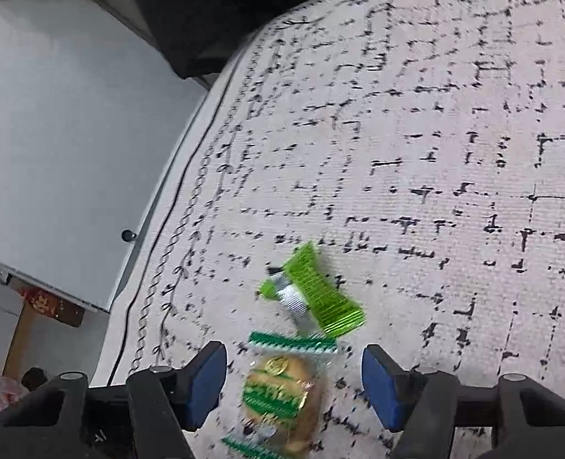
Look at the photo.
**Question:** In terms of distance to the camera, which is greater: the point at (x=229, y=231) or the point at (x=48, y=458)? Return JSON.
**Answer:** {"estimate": "point at (x=229, y=231)"}

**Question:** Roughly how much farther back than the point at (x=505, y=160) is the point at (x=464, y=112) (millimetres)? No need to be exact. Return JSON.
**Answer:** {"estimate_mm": 30}

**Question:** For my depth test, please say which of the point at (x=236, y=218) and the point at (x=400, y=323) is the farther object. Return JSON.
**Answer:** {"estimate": "point at (x=236, y=218)"}

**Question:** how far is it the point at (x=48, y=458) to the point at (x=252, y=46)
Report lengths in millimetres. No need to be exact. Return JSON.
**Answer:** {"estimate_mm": 482}

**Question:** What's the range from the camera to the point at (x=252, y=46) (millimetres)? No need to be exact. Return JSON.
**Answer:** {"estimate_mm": 458}

